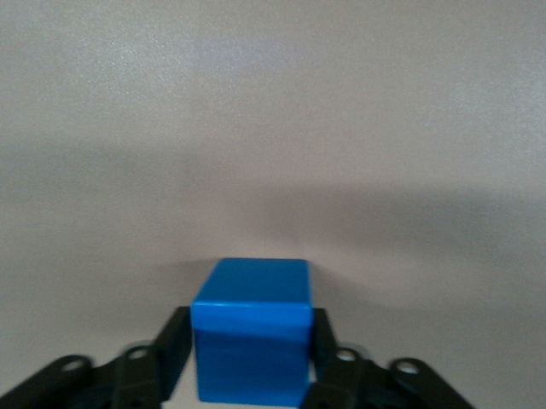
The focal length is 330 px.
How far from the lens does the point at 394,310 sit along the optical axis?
0.18 meters

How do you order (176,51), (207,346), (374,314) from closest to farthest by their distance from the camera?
(207,346) < (176,51) < (374,314)

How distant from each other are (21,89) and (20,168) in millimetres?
41

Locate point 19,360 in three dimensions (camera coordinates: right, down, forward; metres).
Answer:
(-0.159, 0.096, 0.203)

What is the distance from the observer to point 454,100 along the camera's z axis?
0.15m

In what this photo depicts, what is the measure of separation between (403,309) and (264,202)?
3.77 inches

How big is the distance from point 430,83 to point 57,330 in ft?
0.81

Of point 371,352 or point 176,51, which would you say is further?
point 371,352

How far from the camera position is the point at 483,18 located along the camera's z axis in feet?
0.48

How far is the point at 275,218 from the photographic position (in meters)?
0.17

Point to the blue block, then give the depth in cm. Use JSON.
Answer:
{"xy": [252, 336], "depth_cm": 13.3}

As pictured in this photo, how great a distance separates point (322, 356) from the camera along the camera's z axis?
119mm

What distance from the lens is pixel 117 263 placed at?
0.18 meters

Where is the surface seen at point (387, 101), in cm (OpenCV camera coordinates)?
(5.3, -4.9, 15.6)

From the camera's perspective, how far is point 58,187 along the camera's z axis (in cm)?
17.7

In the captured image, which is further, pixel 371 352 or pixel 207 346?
pixel 371 352

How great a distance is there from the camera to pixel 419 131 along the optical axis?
0.518 ft

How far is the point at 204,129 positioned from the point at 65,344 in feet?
0.51
